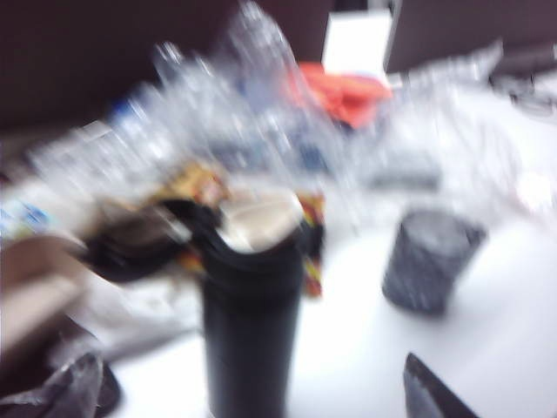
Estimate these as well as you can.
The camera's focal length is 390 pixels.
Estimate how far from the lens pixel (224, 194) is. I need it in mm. 430 mm
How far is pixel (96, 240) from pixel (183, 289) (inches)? 9.4 in
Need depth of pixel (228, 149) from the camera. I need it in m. 0.458 m
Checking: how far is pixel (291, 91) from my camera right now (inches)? 18.8 in
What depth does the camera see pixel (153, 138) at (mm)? 477 mm
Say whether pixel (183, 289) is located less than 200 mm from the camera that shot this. no
